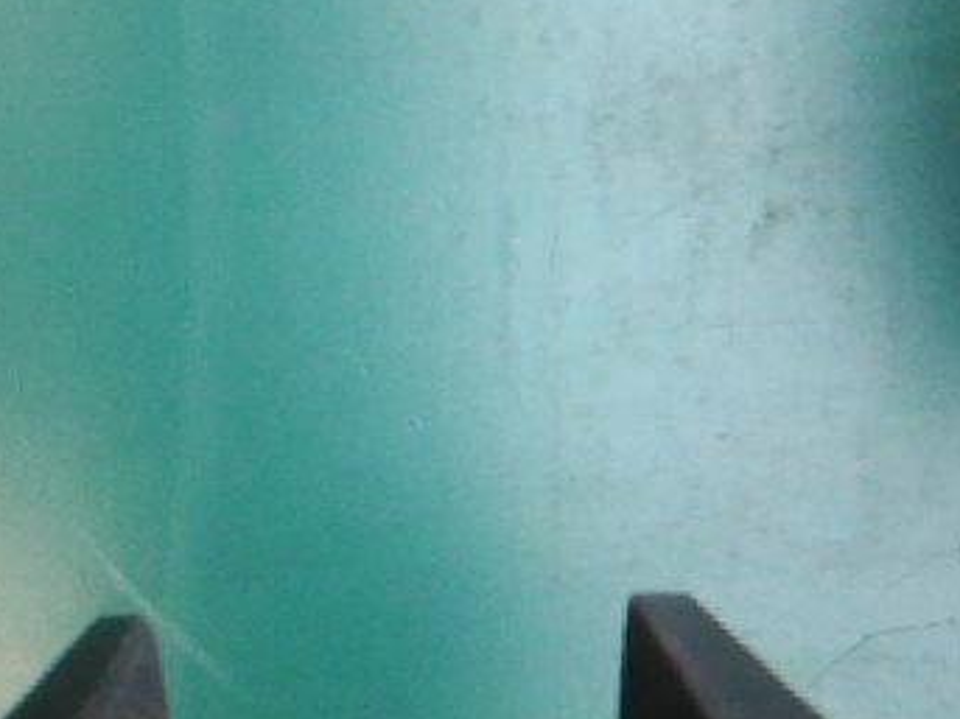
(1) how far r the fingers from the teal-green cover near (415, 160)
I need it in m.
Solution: 0.201 metres
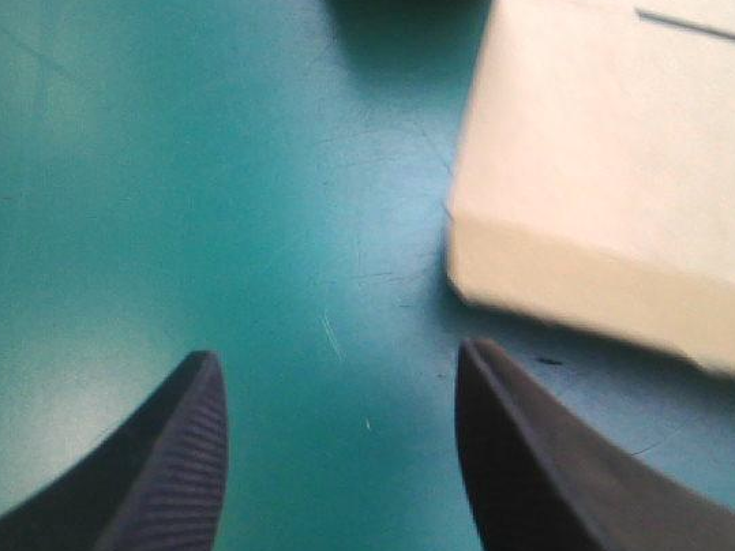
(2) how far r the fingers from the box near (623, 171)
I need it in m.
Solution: 0.211 metres
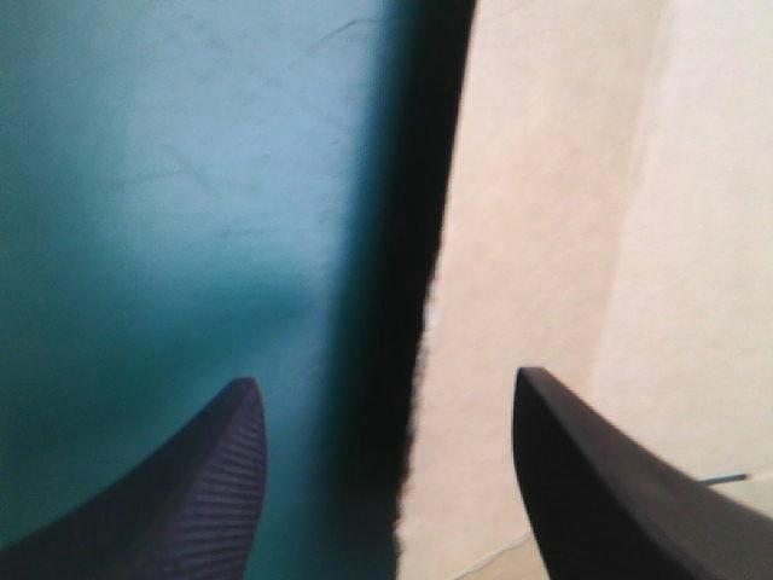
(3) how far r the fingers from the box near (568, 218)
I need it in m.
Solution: 0.116 metres
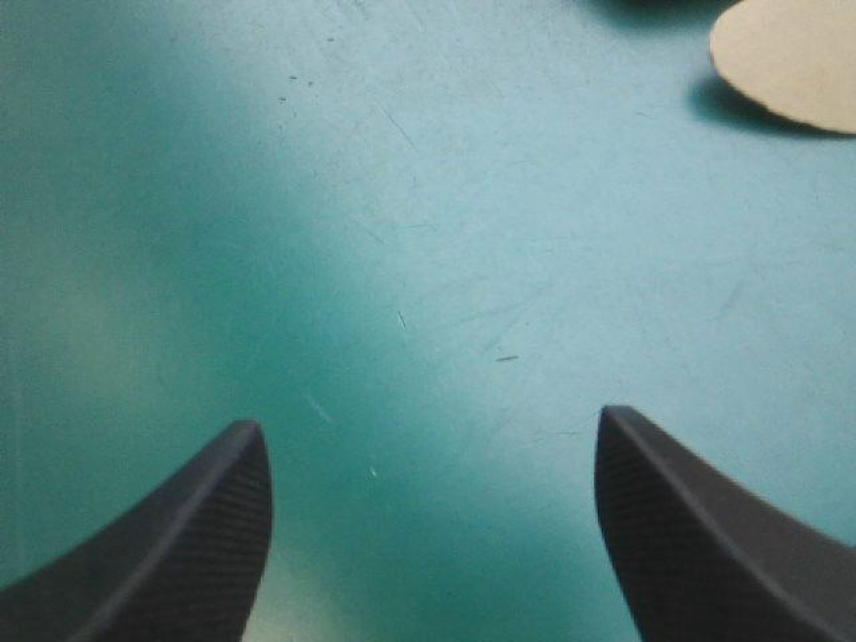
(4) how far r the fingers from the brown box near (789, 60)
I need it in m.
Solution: 0.290 metres
